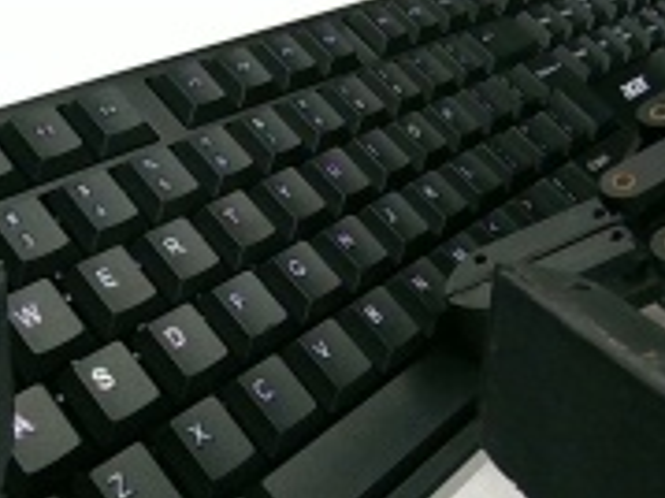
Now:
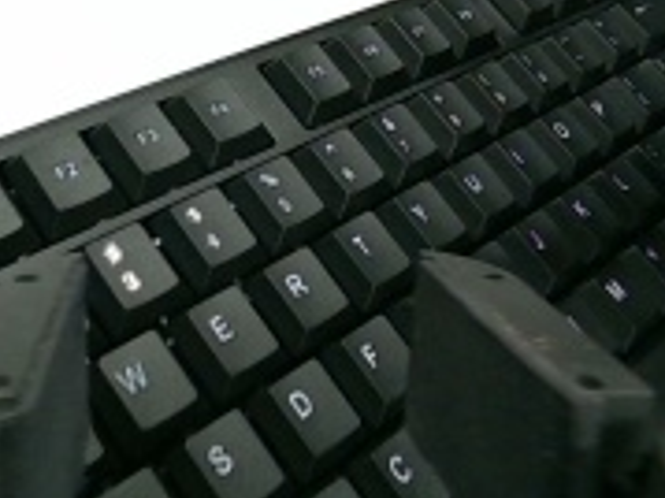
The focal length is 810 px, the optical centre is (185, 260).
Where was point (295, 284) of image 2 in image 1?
[172, 245]
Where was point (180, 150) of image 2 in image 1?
[73, 141]
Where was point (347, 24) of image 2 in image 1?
[225, 47]
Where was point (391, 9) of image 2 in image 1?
[265, 36]
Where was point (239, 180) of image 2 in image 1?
[126, 165]
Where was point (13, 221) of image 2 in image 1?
out of view
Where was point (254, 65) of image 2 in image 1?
[142, 78]
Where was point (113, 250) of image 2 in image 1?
[13, 217]
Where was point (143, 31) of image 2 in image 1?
[51, 60]
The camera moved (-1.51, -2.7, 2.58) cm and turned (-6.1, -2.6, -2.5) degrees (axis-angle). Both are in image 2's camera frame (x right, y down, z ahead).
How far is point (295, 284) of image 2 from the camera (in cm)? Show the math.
Match in image 1: (172, 245)
Lens distortion: small
Without the rotation = (172, 245) rotated by (6.1, 2.6, 2.5) degrees = (211, 158)
Shift in y = 158 - 284 = -126 px
Pixels from centre = 158 - 260 = -102 px
Depth = (focal length × move down - pixels from centre × move ahead) / shift = (810 × (-2.7) - (-102) × 2.58) / (-126) = (-2187 - (-263.16)) / (-126) = -1923.84 / (-126) = 15.3 cm
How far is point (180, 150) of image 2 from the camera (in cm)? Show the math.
Match in image 1: (73, 141)
Lens distortion: small
Without the rotation = (73, 141) rotated by (6.1, 2.6, 2.5) degrees = (116, 48)
Shift in y = 48 - 150 = -102 px
Pixels from centre = 48 - 260 = -212 px
Depth = (focal length × move down - pixels from centre × move ahead) / shift = (810 × (-2.7) - (-212) × 2.58) / (-102) = (-2187 - (-546.96)) / (-102) = -1640.04 / (-102) = 16.1 cm
